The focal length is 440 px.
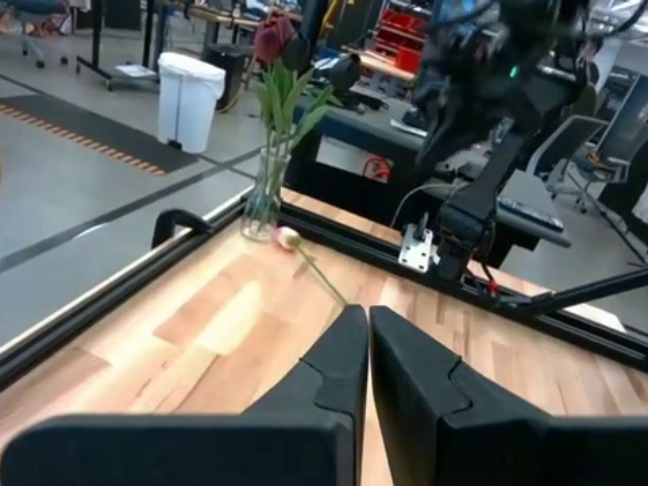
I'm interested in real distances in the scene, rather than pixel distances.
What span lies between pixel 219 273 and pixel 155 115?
3568mm

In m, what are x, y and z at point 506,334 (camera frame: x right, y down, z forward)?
(0.282, 0.141, 0.669)

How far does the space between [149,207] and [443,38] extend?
2215mm

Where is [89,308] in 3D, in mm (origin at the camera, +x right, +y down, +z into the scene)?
(-244, 68, 456)

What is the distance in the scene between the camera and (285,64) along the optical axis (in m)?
0.524

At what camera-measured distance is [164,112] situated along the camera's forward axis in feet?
10.282

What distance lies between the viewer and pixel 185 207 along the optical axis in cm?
250.3

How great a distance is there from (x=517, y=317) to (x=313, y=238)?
362 mm

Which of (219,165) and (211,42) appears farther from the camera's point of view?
(211,42)

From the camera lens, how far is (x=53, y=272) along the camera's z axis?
5.699 feet

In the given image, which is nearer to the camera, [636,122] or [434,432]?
[434,432]

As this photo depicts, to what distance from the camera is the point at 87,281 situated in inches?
68.33

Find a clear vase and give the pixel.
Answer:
[261, 203]

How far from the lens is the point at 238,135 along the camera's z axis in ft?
12.854

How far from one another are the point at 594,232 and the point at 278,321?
470.1cm

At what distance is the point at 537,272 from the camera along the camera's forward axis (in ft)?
10.030

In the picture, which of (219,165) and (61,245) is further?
(219,165)

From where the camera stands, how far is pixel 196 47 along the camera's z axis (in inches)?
188.59
